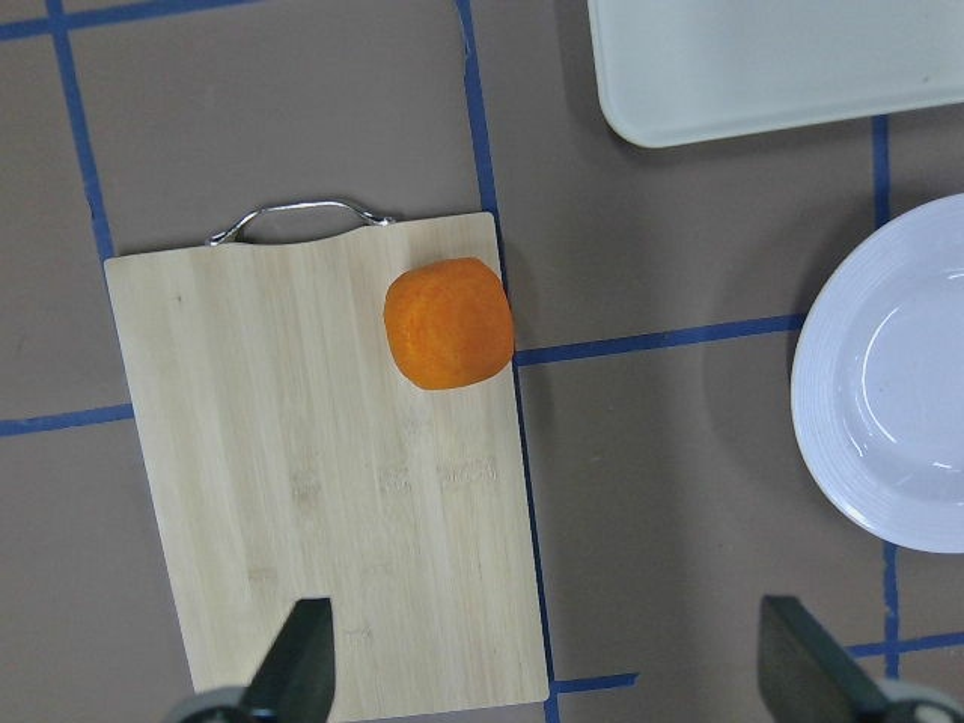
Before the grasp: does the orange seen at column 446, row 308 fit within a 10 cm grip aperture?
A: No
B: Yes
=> B
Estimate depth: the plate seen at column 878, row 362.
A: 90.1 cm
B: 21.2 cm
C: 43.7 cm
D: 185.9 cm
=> C
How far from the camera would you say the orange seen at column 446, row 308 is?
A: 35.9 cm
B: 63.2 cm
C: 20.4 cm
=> A
